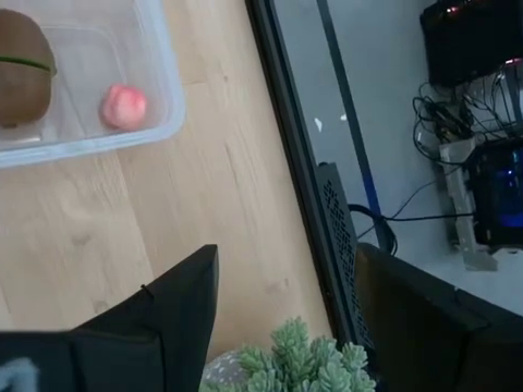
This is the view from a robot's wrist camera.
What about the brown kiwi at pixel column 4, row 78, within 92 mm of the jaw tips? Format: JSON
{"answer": false}
